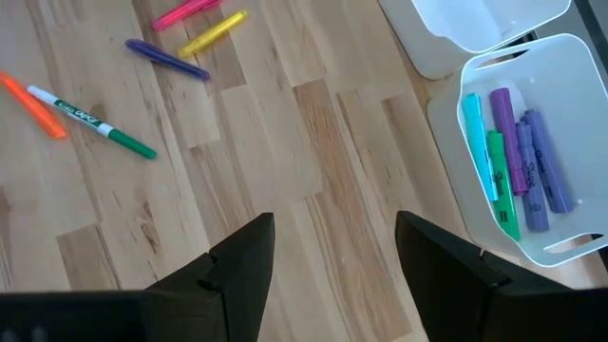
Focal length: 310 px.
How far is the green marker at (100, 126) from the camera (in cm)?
29.9
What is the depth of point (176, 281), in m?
0.061
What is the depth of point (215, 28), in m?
0.326
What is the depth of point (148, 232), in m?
0.301
